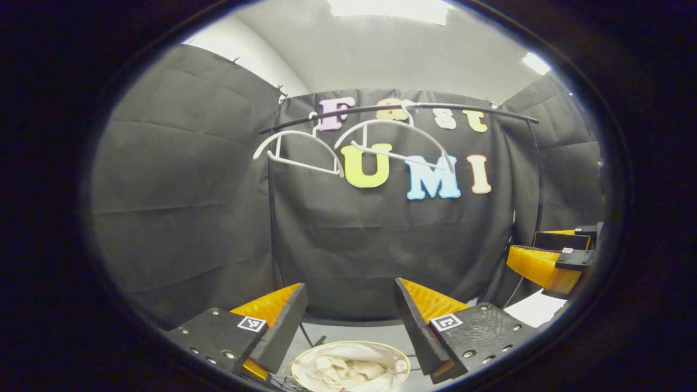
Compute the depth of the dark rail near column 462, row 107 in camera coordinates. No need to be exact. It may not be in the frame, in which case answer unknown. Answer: From the viewpoint of this photo, the dark rail near column 462, row 107 is 34 cm away.
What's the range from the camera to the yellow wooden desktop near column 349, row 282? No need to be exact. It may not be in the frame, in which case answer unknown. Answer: unknown
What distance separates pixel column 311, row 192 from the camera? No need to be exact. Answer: By my estimate, pixel column 311, row 192 is 101 cm from the camera.
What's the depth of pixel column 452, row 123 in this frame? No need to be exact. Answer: Pixel column 452, row 123 is at a depth of 94 cm.
